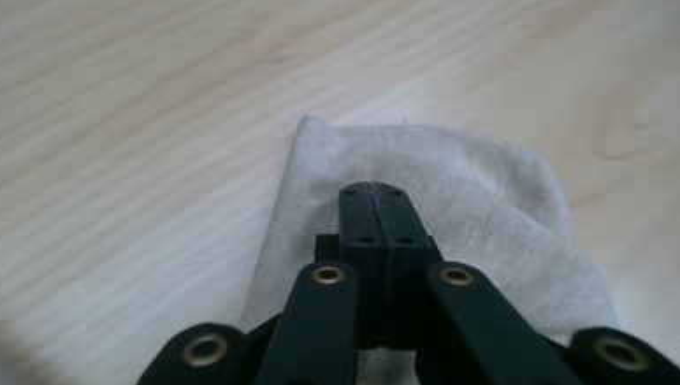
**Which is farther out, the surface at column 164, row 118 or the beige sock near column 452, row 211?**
surface at column 164, row 118

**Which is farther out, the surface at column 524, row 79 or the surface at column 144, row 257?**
surface at column 524, row 79

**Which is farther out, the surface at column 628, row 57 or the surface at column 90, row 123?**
surface at column 628, row 57

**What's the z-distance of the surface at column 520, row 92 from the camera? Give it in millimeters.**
151

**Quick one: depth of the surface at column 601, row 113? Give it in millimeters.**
148

